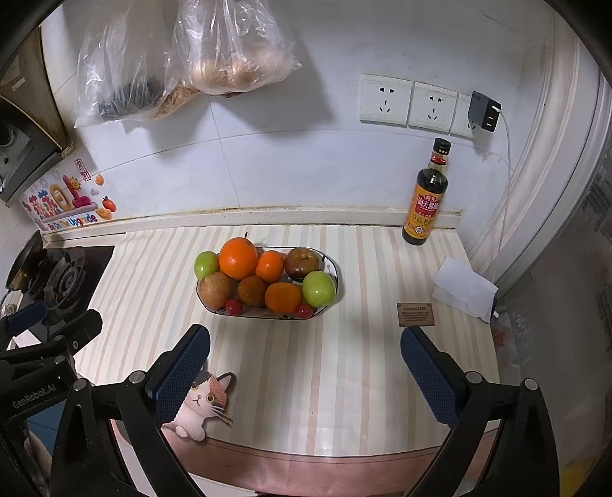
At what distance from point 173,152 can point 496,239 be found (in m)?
0.724

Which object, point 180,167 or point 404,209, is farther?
point 404,209

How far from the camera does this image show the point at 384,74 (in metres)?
0.279

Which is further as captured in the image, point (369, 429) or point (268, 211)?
point (268, 211)

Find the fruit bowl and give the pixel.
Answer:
[332,268]

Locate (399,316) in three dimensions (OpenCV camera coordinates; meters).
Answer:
(0.174, 0.104, 0.404)

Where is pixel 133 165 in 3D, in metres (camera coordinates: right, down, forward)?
(-0.415, -0.228, 0.430)

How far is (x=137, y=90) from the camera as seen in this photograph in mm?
217

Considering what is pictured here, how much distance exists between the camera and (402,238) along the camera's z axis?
51.5 centimetres

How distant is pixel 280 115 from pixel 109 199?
56.7 cm

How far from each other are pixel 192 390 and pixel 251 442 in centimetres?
13.7

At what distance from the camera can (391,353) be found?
36.3cm

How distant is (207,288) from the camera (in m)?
0.385

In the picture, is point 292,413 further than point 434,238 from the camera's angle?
No

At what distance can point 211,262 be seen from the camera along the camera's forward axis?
424 millimetres

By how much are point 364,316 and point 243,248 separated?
0.253m

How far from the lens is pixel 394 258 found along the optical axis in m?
0.483

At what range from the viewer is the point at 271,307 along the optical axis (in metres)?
0.385
